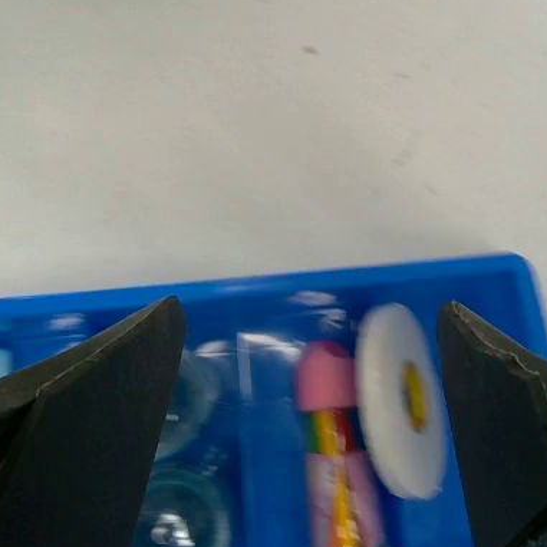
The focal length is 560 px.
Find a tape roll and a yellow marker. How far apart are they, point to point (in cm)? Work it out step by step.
Tape roll: pixel (401, 412), depth ≈ 29.6 cm
Yellow marker: pixel (330, 441), depth ≈ 32.4 cm
Difference in the image plane ≈ 4.5 cm
Depth difference = 32.4 - 29.6 = 2.8 cm
Total distance = sqrt(difference in the image plane^2 + depth difference^2) = sqrt(4.5^2 + 2.8^2) = 5.3 cm
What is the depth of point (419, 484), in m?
0.298
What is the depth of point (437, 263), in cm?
32.0
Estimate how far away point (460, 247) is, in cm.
41.4
